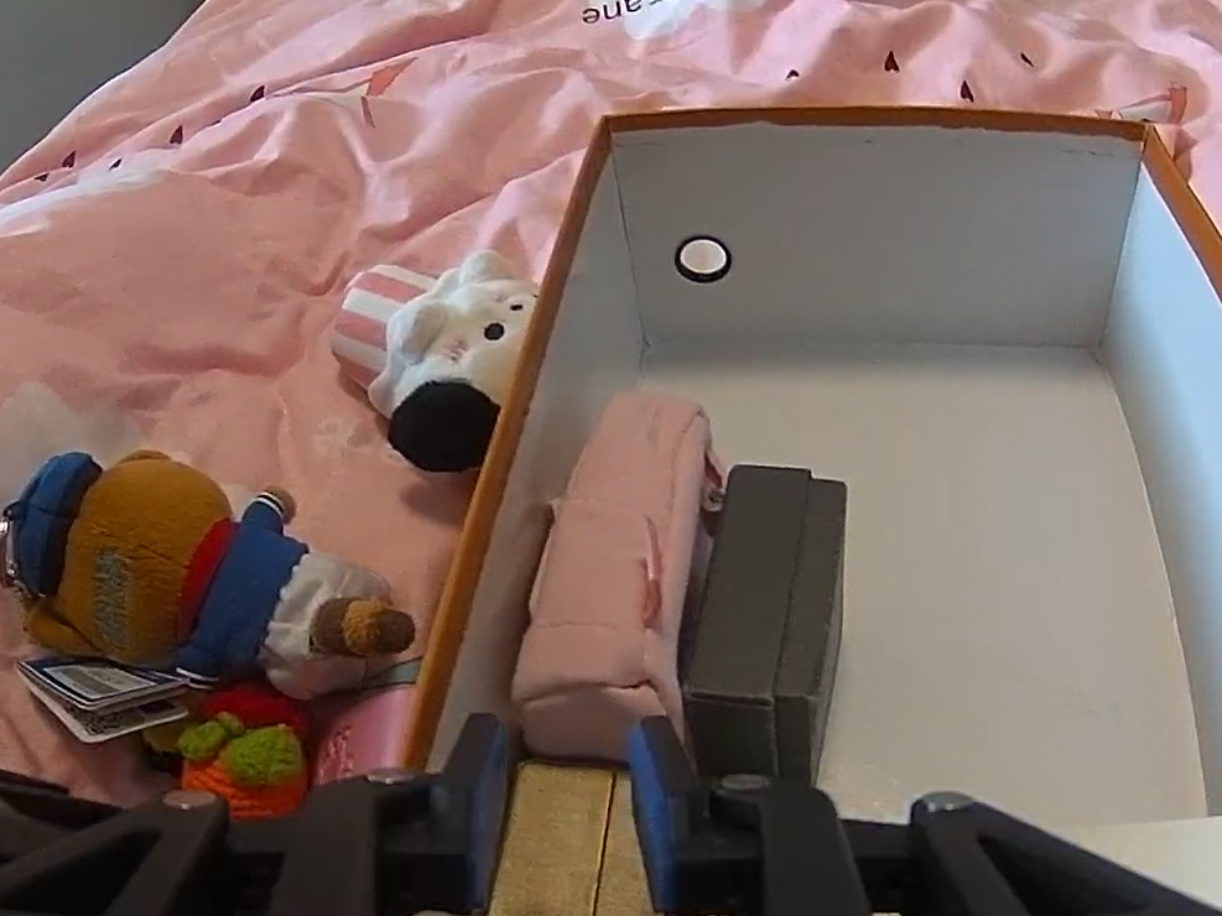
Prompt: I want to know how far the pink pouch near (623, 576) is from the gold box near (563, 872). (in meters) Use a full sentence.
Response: The direct distance between the pink pouch and the gold box works out to 0.072 metres.

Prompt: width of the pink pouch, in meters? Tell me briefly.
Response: The width of the pink pouch is 0.037 metres.

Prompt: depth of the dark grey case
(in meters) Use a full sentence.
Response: Along the camera's viewing axis, the dark grey case is 0.227 metres out.

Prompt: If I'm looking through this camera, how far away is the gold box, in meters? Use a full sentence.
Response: From where the picture was taken, the gold box is about 0.206 metres away.

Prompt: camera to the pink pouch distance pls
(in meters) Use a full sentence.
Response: Looking through the camera, the pink pouch is about 0.221 metres away.

